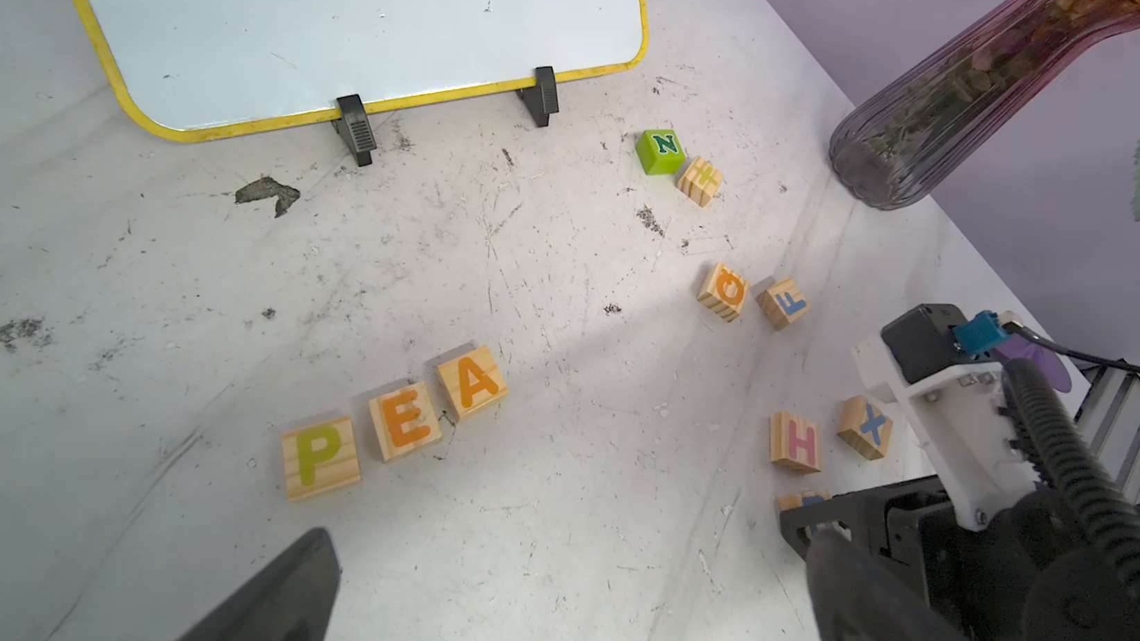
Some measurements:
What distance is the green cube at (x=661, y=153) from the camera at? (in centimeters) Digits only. 37.5
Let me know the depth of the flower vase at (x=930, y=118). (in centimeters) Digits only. 41.0
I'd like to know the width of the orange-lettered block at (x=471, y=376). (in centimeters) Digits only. 3.0
